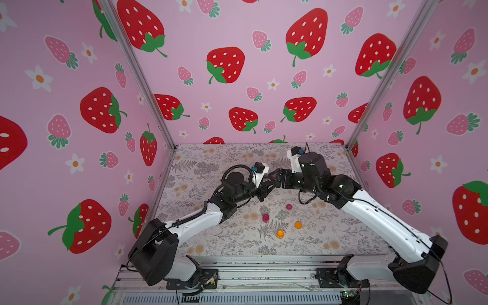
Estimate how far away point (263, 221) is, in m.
0.909
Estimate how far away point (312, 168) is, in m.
0.520
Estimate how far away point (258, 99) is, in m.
1.023
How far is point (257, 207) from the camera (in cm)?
96.0
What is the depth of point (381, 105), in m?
0.983
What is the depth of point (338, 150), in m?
1.222
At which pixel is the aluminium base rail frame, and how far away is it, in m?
(310, 280), 0.756 m
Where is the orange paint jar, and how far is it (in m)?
(280, 233), 0.858 m
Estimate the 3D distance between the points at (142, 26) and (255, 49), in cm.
46.9
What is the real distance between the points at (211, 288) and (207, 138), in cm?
83.2
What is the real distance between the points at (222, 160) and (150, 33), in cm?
69.3
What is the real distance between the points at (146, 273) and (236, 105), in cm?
87.0
